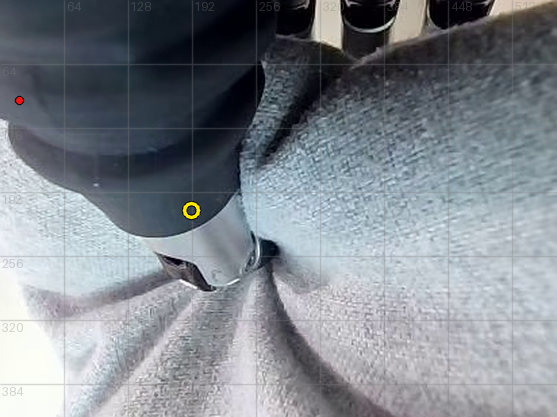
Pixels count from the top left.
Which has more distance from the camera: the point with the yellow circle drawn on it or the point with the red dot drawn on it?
the point with the yellow circle drawn on it
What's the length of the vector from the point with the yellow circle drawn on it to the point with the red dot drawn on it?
0.031 m
